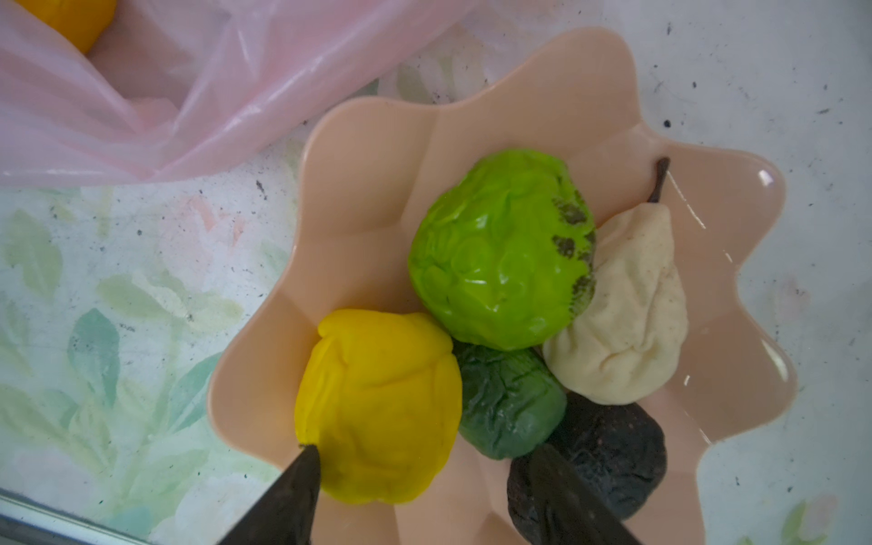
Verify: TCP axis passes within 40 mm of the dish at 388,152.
no
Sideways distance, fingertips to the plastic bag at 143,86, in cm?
left by 13.0 cm
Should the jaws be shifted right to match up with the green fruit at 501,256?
yes
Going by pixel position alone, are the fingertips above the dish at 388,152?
no
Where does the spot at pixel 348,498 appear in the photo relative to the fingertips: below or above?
below
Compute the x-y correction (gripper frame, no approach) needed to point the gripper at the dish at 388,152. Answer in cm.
left by 1.3 cm / up by 7.9 cm
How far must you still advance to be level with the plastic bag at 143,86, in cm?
10.8 cm
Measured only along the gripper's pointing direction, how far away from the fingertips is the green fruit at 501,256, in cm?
3.8 cm
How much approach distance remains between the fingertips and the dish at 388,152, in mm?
64 mm
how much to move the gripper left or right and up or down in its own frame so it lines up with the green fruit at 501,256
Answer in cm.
right by 2.7 cm / up by 4.9 cm
